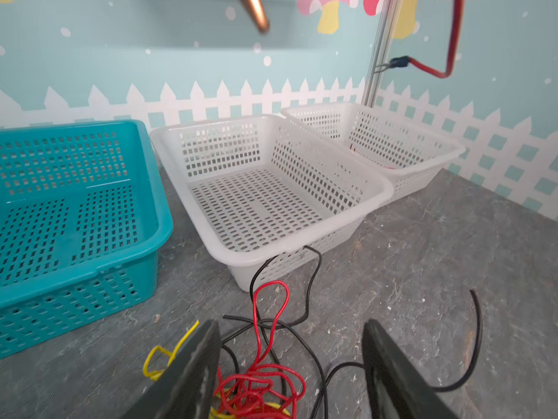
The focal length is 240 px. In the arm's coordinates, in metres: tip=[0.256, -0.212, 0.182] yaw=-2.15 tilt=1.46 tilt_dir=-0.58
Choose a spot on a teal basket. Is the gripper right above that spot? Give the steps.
Teal basket: at (58, 225)
Where the gripper would land: below the picture
Gap right in the picture ≈ -0.340 m
Gap up in the picture ≈ 0.237 m
Picture right, in the arm's axes = (cos(yaw), sin(yaw)) = (cos(-2.15), sin(-2.15)) = (-0.547, -0.837)
Picture up, in the arm's axes = (-sin(yaw), cos(yaw)) = (0.837, -0.547)
Move = gap right × picture right + gap up × picture up = -0.340 × (-0.547, -0.837) + 0.237 × (0.837, -0.547) = (0.384, 0.155) m
Goal = tip + move = (0.256, -0.212) + (0.384, 0.155) = (0.640, -0.057) m
Length of the move = √(0.384² + 0.155²) = 0.414 m
Lined up (within 0.02 m)? 0.414 ≥ 0.02, so no
